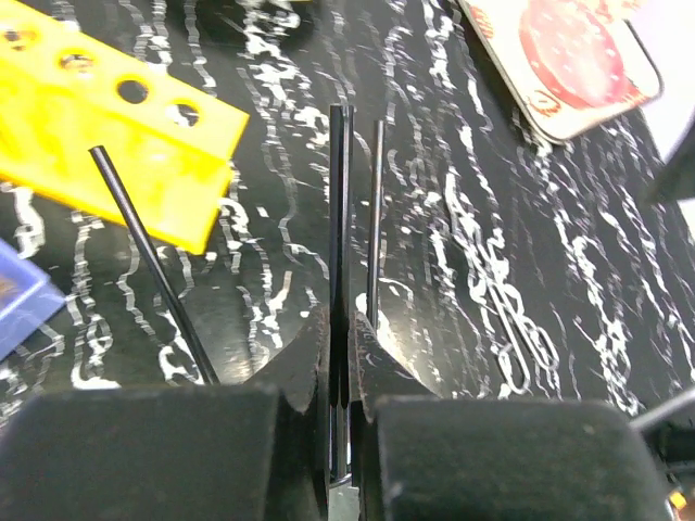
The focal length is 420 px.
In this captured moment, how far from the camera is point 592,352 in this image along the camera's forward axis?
0.49 metres

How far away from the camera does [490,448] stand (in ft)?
0.10

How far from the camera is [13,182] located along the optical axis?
0.30 meters

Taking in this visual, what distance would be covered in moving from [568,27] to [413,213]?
43.3cm

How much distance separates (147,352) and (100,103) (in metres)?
0.17

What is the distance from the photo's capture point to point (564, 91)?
576 millimetres

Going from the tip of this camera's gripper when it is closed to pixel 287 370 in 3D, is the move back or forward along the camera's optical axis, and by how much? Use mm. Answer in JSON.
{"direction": "back", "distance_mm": 60}

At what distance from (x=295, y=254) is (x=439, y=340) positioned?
16.0cm

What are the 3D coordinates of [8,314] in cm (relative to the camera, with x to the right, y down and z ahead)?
(-17.8, 2.6, 21.9)

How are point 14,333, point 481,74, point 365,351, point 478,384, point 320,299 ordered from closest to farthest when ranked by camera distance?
point 365,351 < point 14,333 < point 320,299 < point 478,384 < point 481,74

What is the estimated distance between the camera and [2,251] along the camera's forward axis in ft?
0.73

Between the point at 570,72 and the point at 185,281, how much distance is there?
585 millimetres

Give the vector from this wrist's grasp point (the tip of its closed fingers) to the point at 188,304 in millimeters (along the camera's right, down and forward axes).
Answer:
(-121, 11, 175)

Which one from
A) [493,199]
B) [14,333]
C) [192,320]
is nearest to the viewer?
[14,333]

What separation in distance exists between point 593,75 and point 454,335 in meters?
0.47

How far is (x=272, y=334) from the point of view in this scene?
34.4 cm

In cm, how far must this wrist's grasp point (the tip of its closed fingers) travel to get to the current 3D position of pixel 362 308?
23.4

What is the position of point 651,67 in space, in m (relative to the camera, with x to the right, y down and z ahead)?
(0.494, -0.322, 0.685)

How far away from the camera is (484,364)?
42.1cm

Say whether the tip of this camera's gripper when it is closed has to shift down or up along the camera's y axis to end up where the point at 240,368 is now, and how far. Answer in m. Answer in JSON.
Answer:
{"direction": "down", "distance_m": 0.061}

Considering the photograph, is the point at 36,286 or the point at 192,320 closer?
the point at 36,286

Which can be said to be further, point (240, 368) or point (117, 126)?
point (240, 368)

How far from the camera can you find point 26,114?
0.26 meters

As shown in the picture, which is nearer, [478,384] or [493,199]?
[478,384]

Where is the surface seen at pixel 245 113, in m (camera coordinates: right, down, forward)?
(-0.094, -0.138, 0.385)

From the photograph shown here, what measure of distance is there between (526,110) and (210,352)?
465 millimetres

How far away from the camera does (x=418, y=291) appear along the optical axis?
411mm
